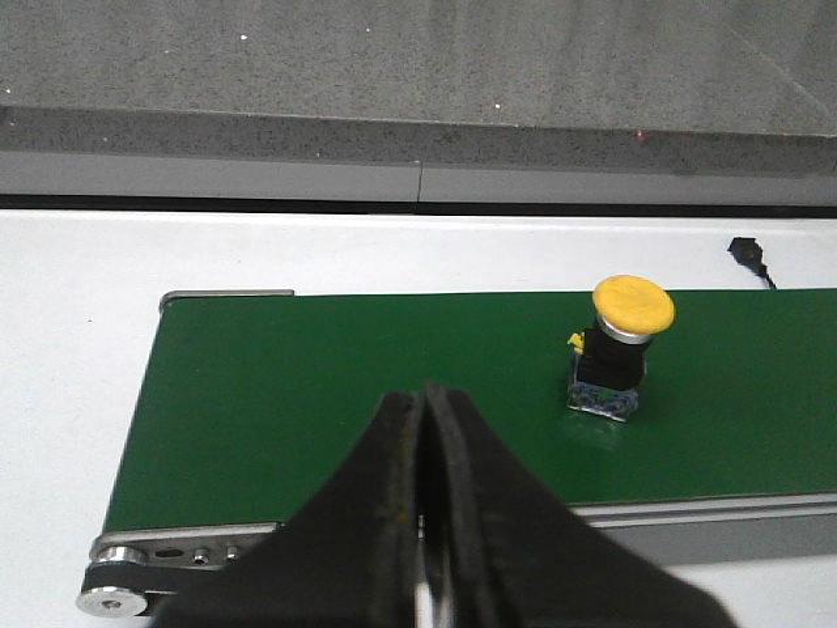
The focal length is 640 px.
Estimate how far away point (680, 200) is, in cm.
60.9
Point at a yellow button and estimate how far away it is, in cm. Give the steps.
Pixel: (632, 304)
Edge pixels: (598, 286), (671, 323)
Span in the image = sqrt((671 - 598)**2 + (323 - 286)**2) = 82 px
True span ~ 3.8 cm
Depth = focal length * true span / span in the image = 640 * 3.8 / 82 = 29.7 cm
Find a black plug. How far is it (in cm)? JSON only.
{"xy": [746, 249], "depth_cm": 58.1}
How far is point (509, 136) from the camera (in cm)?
53.9
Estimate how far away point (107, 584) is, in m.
0.262
